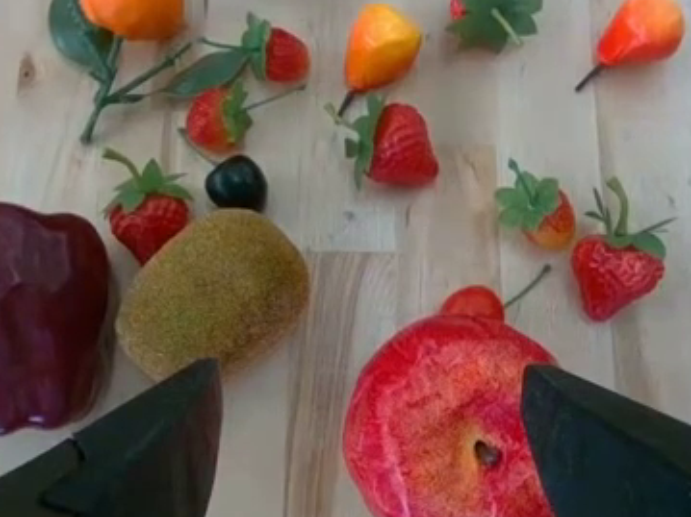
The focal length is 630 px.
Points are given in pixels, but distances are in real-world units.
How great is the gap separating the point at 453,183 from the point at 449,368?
107 mm

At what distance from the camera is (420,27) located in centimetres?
28.6

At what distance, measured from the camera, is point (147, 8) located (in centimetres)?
25.6

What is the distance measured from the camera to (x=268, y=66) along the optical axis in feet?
0.878

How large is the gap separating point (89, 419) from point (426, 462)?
14.5cm

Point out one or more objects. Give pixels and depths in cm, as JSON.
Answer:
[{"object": "dark red fruit", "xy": [12, 312], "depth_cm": 20.2}, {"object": "big red apple", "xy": [445, 437], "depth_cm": 18.3}]

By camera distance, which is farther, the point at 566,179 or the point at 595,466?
the point at 566,179

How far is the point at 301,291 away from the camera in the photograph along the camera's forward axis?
227mm

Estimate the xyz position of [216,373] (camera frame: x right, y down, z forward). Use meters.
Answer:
(-0.022, 0.019, 0.102)

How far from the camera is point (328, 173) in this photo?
27.1 cm

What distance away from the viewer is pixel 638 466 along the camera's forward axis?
2.96 inches

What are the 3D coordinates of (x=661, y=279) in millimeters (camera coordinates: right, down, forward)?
(128, 9, 259)

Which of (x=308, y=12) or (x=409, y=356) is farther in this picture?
(x=308, y=12)

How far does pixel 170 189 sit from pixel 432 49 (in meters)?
0.132

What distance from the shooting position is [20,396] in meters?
0.204

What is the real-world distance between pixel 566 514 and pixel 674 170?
221mm

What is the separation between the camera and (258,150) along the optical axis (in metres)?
0.273

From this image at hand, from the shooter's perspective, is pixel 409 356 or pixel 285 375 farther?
pixel 285 375
